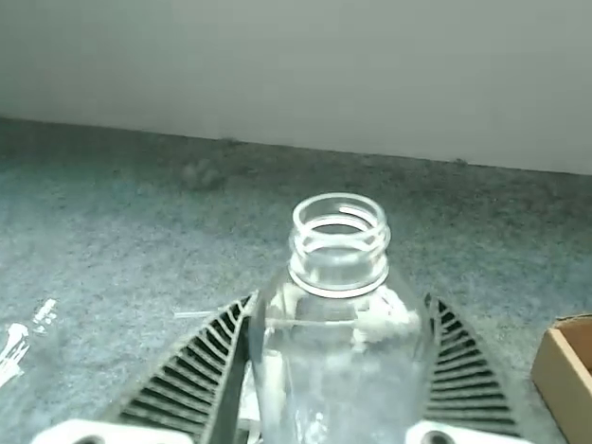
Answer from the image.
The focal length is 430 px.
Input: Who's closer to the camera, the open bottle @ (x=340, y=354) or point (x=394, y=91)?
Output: open bottle @ (x=340, y=354)
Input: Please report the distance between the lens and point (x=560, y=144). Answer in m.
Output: 0.373
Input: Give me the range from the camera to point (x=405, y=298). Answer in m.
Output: 0.108
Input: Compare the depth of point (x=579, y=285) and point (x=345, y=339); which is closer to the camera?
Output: point (x=345, y=339)
